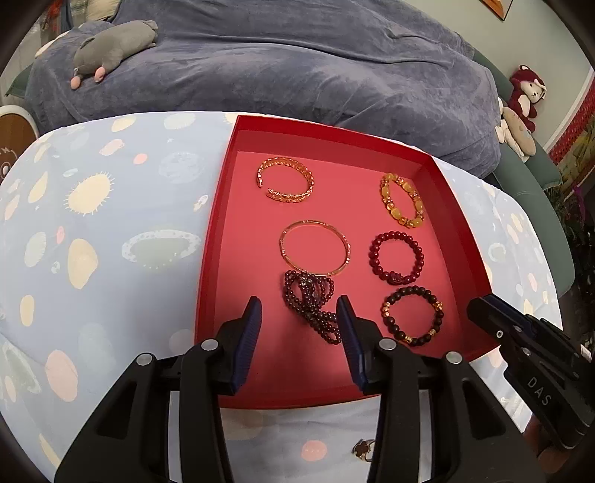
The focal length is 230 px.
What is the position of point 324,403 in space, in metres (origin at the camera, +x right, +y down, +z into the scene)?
(0.013, 0.081, 0.093)

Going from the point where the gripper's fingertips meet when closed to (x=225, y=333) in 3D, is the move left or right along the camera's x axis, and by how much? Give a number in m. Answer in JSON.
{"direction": "left", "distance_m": 0.030}

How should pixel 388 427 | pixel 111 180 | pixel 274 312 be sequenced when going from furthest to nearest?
pixel 111 180
pixel 274 312
pixel 388 427

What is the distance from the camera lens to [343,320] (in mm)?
103

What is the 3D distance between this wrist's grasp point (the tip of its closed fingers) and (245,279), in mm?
55

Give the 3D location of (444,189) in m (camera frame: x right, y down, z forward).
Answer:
(0.173, -0.062, 0.226)

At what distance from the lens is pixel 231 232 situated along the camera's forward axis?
0.611ft

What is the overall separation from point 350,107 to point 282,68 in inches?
9.92

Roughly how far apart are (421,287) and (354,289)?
0.231 feet

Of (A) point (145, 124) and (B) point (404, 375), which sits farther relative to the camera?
(A) point (145, 124)

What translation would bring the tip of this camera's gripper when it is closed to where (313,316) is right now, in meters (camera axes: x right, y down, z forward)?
(0.011, 0.020, 0.031)

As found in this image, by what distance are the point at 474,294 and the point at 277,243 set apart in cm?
20.1

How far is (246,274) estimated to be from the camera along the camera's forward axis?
17.1 centimetres

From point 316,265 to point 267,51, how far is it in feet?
2.672

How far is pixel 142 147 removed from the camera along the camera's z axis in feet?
0.715

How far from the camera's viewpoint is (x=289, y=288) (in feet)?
0.552

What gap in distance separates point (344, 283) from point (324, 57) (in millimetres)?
881

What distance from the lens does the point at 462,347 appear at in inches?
6.75

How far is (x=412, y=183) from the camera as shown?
280 mm

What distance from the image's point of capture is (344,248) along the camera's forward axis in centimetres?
20.3

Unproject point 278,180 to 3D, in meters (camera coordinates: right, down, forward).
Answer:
(-0.020, -0.062, 0.227)

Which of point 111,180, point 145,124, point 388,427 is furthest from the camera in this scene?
point 145,124

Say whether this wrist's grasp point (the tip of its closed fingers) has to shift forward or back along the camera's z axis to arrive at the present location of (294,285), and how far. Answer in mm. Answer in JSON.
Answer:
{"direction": "forward", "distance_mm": 42}

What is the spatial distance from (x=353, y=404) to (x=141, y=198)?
258 mm

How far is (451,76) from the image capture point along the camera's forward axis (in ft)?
2.430

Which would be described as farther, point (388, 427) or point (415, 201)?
point (415, 201)
